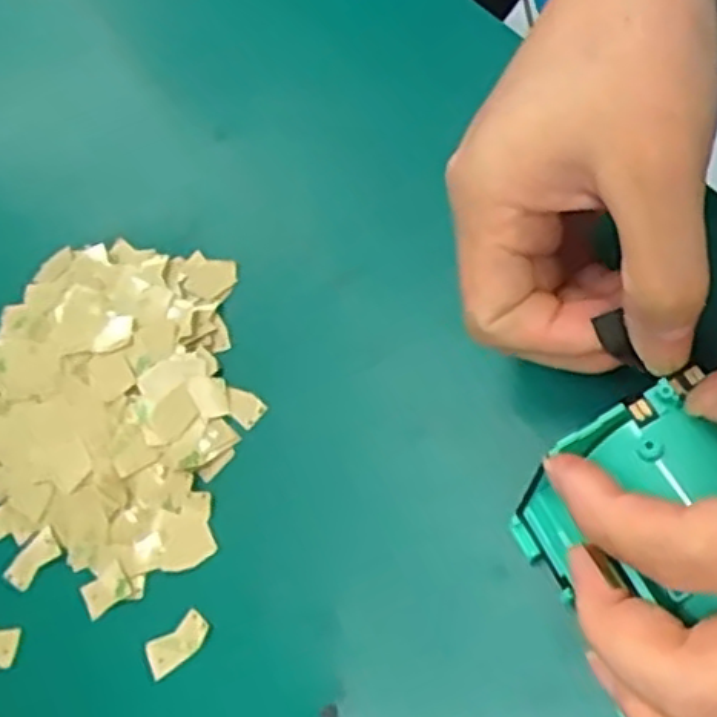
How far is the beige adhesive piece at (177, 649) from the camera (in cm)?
27.2
